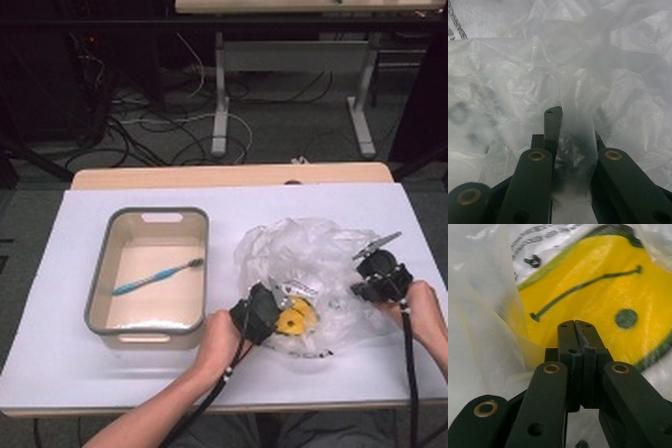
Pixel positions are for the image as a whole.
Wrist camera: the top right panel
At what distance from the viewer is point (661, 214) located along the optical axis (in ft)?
0.162

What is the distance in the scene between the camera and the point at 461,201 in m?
0.052

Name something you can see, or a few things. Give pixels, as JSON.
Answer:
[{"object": "film", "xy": [581, 135]}]

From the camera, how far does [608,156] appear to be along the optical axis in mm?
73

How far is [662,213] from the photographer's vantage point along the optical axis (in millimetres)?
50
